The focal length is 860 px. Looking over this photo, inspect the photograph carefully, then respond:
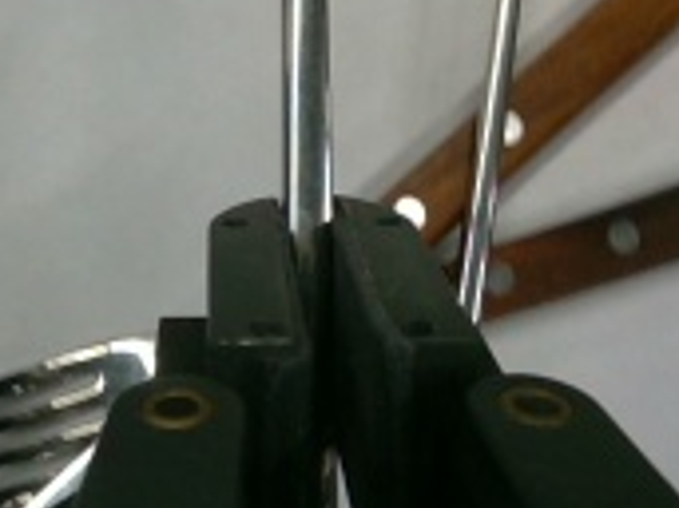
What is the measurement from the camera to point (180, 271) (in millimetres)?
166

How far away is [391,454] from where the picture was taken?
78mm

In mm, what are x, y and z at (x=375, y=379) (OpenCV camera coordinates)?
(3, 11, 81)

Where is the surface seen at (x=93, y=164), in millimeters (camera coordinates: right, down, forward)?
(-49, -18, 168)

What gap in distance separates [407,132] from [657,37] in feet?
0.185

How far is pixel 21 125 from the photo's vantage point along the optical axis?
16.7 cm

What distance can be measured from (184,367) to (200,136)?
3.80 inches

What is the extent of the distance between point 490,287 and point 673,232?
3.9cm

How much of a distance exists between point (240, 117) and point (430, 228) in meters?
0.045

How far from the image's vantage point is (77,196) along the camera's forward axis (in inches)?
6.52

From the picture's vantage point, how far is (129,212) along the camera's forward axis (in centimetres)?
16.7

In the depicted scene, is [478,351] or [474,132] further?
[474,132]

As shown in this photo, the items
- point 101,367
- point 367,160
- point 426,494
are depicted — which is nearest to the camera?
point 426,494

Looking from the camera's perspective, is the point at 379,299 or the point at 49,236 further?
the point at 49,236

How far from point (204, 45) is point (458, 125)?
0.183 ft

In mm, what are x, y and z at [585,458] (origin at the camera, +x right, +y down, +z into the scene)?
(18, 15, 68)

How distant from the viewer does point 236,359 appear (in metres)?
0.077

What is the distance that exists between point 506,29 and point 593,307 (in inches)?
2.39

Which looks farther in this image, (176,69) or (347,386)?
(176,69)

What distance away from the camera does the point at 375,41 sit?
0.609ft

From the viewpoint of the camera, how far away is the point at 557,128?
0.179 m

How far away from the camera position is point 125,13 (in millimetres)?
177

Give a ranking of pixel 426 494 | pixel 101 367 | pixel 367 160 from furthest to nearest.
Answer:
pixel 367 160 > pixel 101 367 > pixel 426 494
